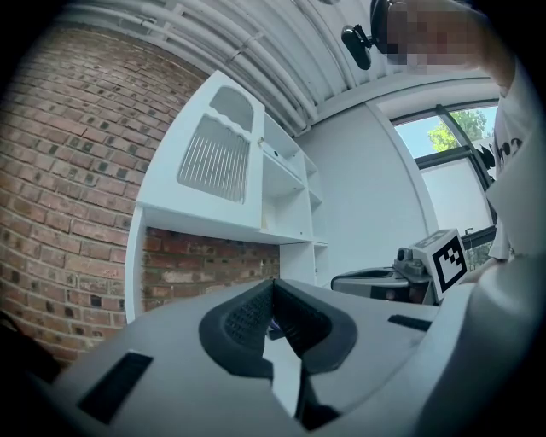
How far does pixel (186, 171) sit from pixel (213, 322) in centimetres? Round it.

That's roughly 31 cm.

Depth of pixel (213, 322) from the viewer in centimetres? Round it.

Looks like 5 cm.

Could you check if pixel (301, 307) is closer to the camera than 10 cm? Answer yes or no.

Yes.

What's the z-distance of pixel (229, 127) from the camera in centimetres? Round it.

37 cm.

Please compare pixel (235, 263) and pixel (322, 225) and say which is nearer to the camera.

That's pixel (235, 263).

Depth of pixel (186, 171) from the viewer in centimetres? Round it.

Maybe 25 cm.

